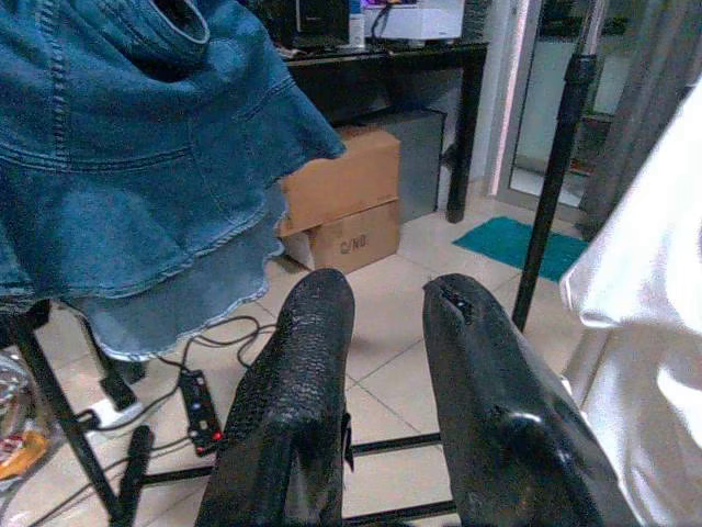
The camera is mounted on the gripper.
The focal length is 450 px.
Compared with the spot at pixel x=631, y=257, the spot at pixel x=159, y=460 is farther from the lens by 0.552 m.
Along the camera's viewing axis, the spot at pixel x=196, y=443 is 0.922 m out.
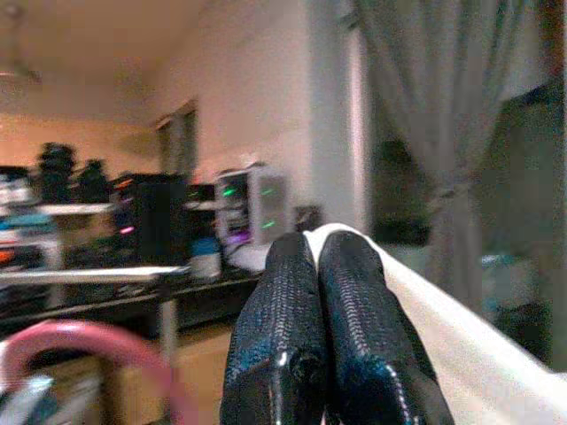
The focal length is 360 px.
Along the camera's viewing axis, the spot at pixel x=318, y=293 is 0.072 m out.
